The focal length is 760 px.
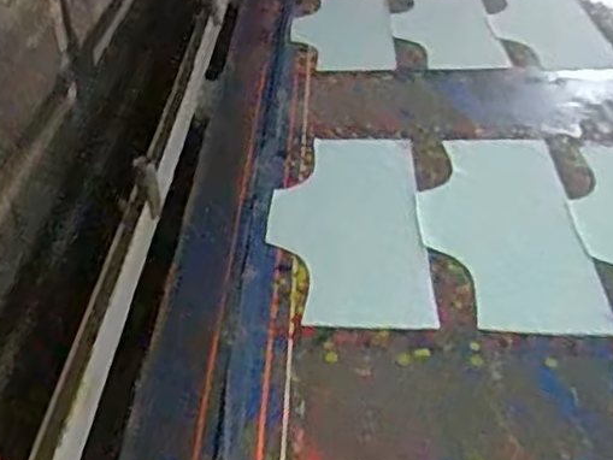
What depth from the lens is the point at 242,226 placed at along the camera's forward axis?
769 mm

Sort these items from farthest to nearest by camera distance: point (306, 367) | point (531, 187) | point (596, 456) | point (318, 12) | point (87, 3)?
point (87, 3) > point (318, 12) > point (531, 187) > point (306, 367) > point (596, 456)

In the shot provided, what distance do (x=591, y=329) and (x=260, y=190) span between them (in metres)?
0.356

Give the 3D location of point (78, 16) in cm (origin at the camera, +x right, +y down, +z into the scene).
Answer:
(-60.4, -56.8, 198.0)

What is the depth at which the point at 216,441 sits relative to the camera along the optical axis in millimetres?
562

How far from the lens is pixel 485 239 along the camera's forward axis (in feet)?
2.472

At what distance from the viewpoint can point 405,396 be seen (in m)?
0.595

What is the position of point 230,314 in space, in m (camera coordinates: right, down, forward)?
(-0.066, 0.073, 0.661)

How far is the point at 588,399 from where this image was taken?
0.591 m

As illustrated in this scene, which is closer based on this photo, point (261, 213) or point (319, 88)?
point (261, 213)

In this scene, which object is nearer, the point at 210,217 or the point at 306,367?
the point at 306,367

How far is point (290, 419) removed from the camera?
577mm

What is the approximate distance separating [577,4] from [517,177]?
2.123 ft

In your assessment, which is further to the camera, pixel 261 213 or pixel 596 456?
pixel 261 213

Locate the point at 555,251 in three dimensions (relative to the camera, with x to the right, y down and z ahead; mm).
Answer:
(234, 19, 738)

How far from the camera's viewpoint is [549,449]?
556 mm

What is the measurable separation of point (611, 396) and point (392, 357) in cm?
16.4

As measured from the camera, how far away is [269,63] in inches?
45.67

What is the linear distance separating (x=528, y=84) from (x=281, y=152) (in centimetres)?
39.3

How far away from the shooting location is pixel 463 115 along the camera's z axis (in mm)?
964

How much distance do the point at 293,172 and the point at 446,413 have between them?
0.358m

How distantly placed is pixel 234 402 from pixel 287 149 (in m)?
0.384

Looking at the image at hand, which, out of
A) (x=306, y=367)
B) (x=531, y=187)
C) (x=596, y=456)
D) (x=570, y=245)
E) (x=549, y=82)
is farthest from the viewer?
(x=549, y=82)
